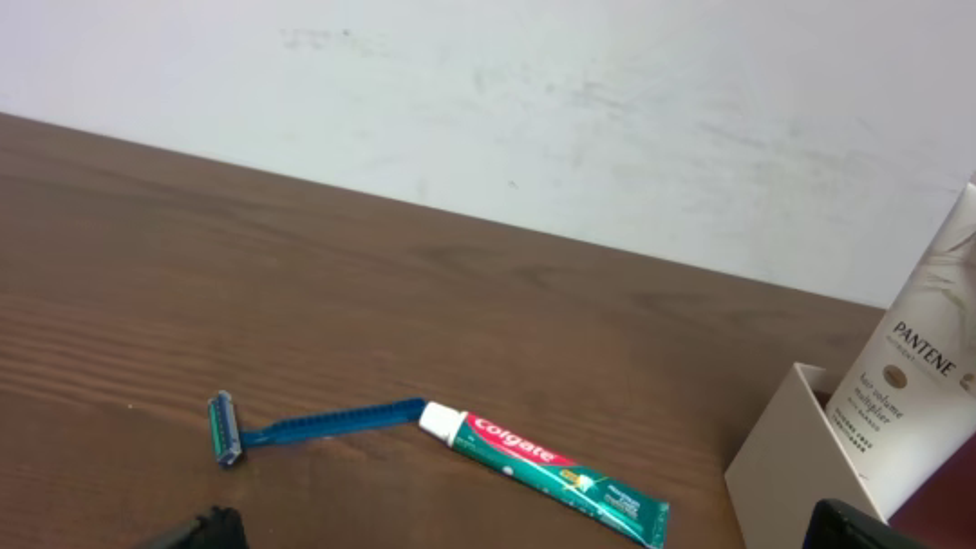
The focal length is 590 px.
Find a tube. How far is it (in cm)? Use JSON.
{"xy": [573, 484], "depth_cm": 31.4}
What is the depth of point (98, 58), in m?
0.537
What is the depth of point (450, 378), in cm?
38.9
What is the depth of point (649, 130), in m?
0.565
